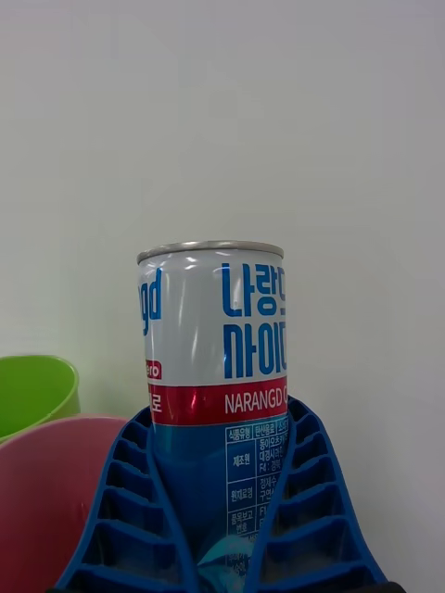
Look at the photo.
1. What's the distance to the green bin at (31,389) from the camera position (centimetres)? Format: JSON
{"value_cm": 46.8}
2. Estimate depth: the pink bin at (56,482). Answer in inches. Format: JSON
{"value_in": 13.7}
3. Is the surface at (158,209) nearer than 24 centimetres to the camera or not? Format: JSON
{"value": false}
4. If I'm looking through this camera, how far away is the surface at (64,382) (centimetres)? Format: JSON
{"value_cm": 44.4}
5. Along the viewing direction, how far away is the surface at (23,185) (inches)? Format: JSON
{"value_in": 19.3}
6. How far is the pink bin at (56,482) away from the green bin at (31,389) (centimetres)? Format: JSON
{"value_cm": 15.9}
